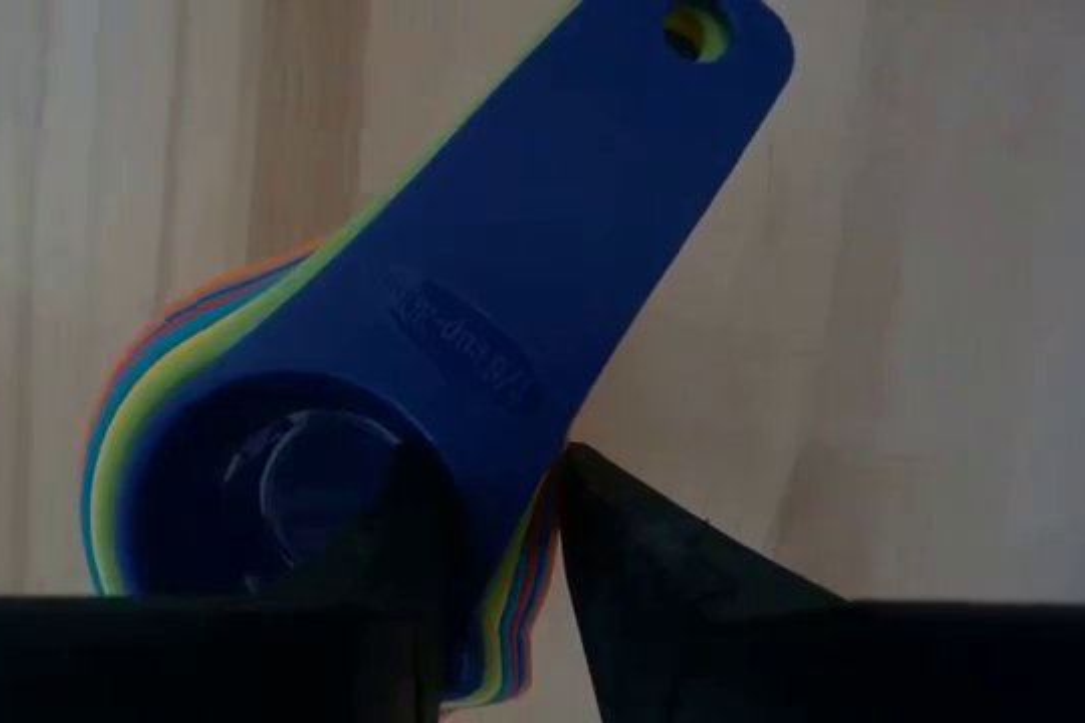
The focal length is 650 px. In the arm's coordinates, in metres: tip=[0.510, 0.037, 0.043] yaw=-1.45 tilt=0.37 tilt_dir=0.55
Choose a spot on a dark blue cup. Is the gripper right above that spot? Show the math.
Dark blue cup: pixel (475, 342)
Spot straight below the gripper: (518, 480)
Gap right in the image ≈ -0.003 m
Gap up in the image ≈ 0.023 m
Image right, in the arm's axes = (cos(yaw), sin(yaw)) = (cos(-1.45), sin(-1.45)) = (0.121, -0.993)
Image up, in the arm's axes = (-sin(yaw), cos(yaw)) = (0.993, 0.121)
Move = gap right × image right + gap up × image up = -0.003 × (0.121, -0.993) + 0.023 × (0.993, 0.121) = (0.022, 0.006) m
New position = tip + move = (0.510, 0.037) + (0.022, 0.006) = (0.532, 0.043) m
Distance to move = √(0.022² + 0.006²) = 0.023 m
Lined up (within 0.02 m)? 0.023 ≥ 0.02, so no
